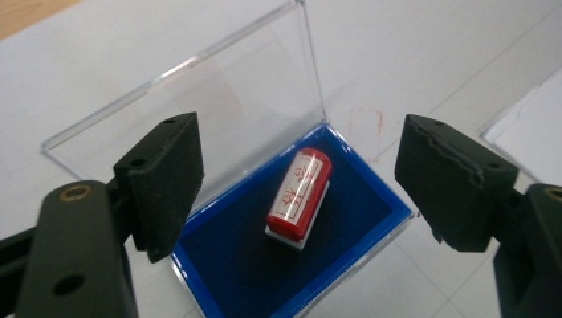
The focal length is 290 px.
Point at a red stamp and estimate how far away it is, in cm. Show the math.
Pixel: (300, 196)
Endpoints: (281, 241), (319, 150)
Size in pixels = √((319 − 281)² + (241 − 150)²) = 99 px
True size ≈ 5.5 cm
Distance from the camera = focal length × true size ÷ size in pixels = 290 × 5.5 ÷ 99 = 16.1 cm
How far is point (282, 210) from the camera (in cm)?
14.9
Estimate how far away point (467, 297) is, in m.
0.172
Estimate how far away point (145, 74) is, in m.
0.243
